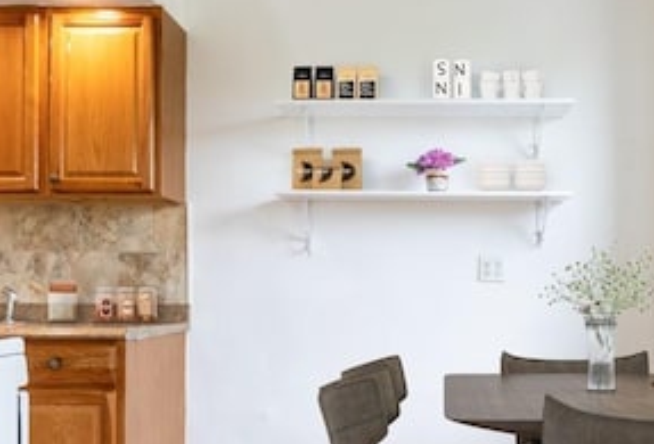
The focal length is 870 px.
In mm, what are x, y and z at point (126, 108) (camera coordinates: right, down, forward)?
(-823, -473, 3893)

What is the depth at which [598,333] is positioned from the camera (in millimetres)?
2431

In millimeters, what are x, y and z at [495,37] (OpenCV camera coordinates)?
(787, -858, 4028)

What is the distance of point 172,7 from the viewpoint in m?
4.10

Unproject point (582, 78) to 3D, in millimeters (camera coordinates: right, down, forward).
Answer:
(1188, -671, 3966)

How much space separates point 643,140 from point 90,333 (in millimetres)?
2528

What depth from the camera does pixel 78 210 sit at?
4243 millimetres

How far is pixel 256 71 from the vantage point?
419 centimetres

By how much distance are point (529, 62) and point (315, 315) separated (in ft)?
5.06

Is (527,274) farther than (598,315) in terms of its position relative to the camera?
Yes

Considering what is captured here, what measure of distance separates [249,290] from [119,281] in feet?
1.94

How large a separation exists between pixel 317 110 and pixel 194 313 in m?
1.10

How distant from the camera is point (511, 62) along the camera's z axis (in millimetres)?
4009

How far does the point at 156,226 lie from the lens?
421cm

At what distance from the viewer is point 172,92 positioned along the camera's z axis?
160 inches

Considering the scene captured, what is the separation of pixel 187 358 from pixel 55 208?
3.00ft

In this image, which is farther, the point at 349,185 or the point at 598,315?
the point at 349,185

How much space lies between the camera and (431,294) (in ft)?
13.1

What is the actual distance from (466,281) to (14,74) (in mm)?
2133

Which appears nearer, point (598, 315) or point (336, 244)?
point (598, 315)

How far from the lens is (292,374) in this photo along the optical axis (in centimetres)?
408
